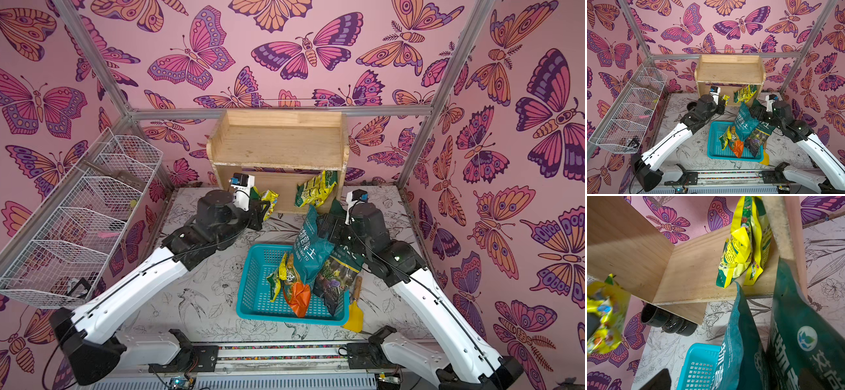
Prompt: Robot self-check: advance 2 inches in gripper direction; still short of the small crinkled yellow-and-green plastic bag seen at column 610, row 337?
Response: yes

Prompt: How far should the hand move laterally to line up with the small crinkled yellow-and-green plastic bag seen at column 610, row 337?
Response: Just about 6.0 inches to the left.

